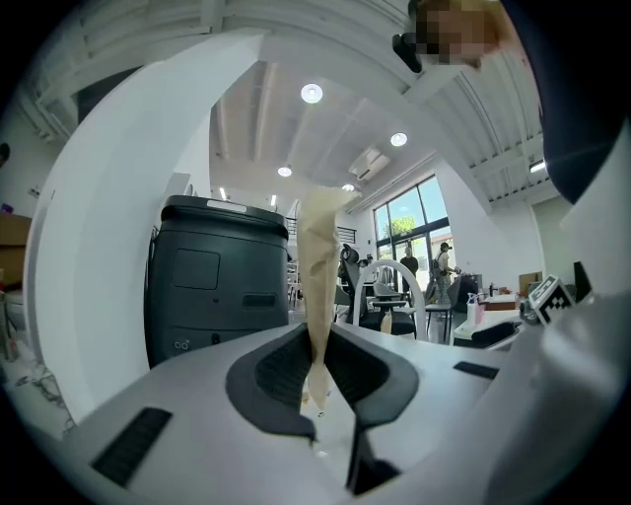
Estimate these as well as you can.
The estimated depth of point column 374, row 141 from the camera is 4.01m.
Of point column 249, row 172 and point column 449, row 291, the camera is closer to point column 449, row 291.
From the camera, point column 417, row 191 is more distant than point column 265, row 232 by 4.15m.
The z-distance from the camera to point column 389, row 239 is 5.71m.
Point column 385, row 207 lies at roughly 5.98m from the camera.
